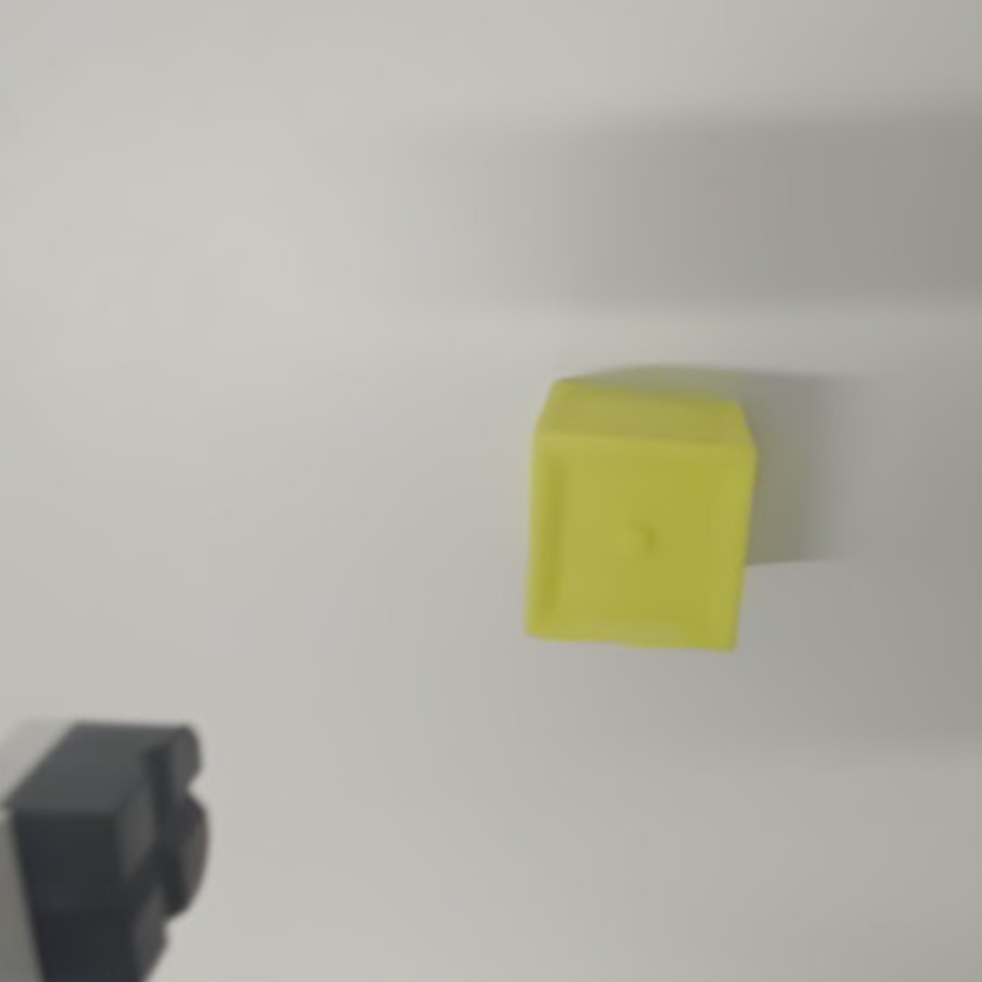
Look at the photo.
The yellow cube appears at a camera distance of 26.1 centimetres.
The span of the yellow cube from edge to edge is 5.2 centimetres.
